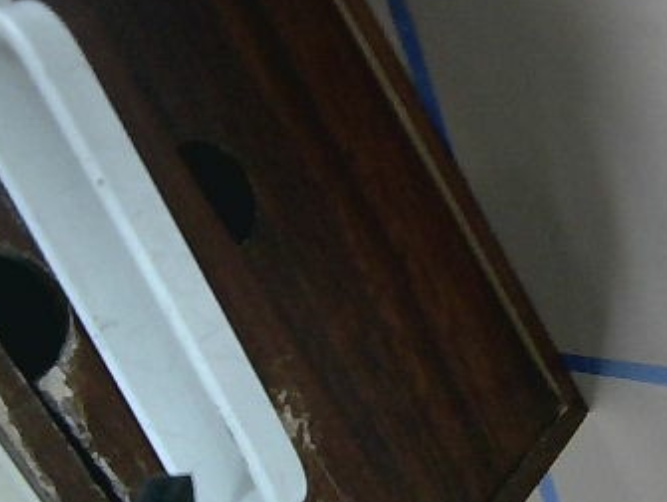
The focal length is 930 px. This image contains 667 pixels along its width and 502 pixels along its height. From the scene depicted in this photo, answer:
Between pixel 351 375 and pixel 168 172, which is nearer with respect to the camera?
pixel 168 172

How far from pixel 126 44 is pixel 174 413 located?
4.61 inches

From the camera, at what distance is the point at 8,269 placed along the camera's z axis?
266 millimetres

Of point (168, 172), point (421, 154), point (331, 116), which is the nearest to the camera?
point (168, 172)

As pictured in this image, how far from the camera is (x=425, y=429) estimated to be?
0.35 meters

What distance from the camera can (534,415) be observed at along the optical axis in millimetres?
389

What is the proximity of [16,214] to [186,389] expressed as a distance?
69 mm

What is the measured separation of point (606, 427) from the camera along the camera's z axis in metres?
0.41

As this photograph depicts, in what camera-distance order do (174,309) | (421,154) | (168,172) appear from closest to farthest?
(174,309) → (168,172) → (421,154)

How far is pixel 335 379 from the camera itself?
0.33m

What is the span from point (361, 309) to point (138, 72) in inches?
4.43

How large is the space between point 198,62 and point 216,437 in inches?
4.90

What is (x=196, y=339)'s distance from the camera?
255 millimetres

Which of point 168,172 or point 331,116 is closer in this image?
point 168,172

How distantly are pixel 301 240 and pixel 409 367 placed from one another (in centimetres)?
6.5

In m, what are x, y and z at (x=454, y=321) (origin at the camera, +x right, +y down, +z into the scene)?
(0.048, 0.028, 0.368)

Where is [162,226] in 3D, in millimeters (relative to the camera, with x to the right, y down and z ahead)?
(-46, -7, 256)

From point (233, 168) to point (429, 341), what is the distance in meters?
0.10

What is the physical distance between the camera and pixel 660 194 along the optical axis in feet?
1.10

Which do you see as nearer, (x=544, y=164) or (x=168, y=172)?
(x=168, y=172)

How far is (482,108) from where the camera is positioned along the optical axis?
36.6cm

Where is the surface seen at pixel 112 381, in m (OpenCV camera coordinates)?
(-0.063, 0.038, 0.274)

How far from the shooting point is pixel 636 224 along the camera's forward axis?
0.35 metres
